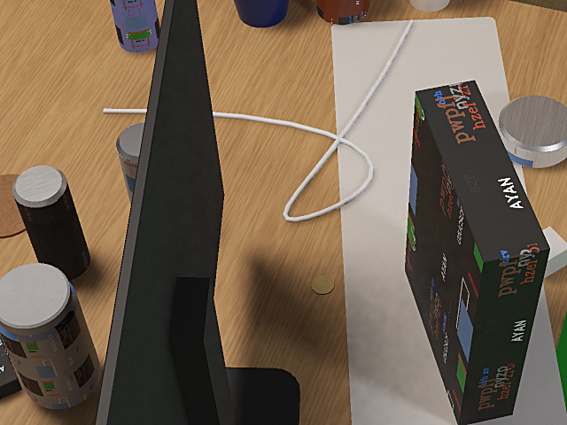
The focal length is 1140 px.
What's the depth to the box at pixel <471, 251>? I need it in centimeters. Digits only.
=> 88.9
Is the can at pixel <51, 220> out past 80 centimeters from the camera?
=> yes
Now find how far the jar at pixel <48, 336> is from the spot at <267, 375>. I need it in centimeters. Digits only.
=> 22.2
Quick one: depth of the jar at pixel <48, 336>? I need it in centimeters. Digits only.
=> 100.1
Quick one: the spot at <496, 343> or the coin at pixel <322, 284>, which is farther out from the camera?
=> coin at pixel <322, 284>
